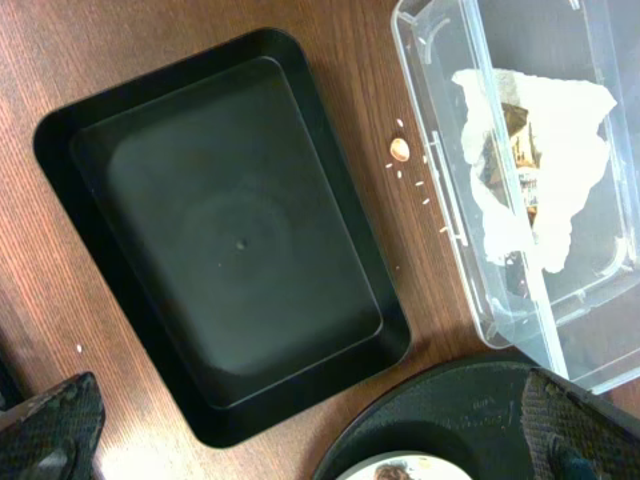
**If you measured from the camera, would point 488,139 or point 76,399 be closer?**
Point 76,399

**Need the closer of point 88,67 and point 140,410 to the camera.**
Point 88,67

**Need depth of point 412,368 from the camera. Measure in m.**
About 0.402 meters

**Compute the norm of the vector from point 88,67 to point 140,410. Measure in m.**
About 0.265 meters

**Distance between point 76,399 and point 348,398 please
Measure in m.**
About 0.335 meters

